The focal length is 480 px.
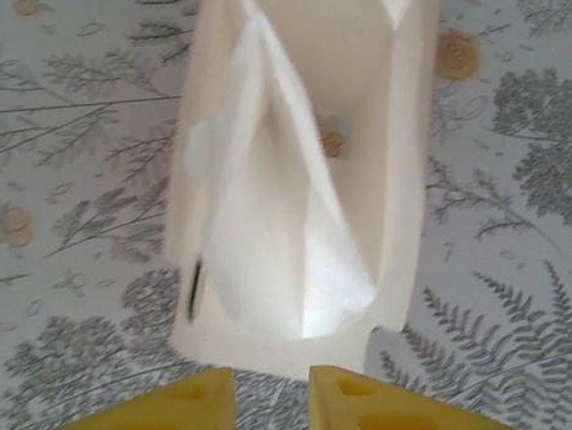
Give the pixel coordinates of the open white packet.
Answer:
(412, 120)

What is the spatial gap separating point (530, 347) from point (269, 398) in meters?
0.136

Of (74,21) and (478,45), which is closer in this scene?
(74,21)

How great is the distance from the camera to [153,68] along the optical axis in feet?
0.728

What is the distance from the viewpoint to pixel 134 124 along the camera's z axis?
0.706ft

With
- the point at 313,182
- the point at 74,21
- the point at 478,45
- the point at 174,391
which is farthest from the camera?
the point at 478,45

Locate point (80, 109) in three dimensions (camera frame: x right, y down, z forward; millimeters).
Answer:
(-92, -47, 210)

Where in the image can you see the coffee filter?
(282, 244)

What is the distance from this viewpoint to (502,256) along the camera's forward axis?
252 mm

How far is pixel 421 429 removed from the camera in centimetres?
7.2

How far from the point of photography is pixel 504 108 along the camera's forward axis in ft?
0.883

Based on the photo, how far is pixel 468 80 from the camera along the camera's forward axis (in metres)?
0.266

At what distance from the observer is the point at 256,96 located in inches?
4.20

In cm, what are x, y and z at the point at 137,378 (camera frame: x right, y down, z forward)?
(-6.1, 6.8, 19.8)

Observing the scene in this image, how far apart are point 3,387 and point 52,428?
0.083ft

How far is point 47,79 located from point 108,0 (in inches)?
1.91

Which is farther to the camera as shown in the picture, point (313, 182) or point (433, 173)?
point (433, 173)

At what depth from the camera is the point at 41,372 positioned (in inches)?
7.44

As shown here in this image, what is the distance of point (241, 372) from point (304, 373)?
2.8cm
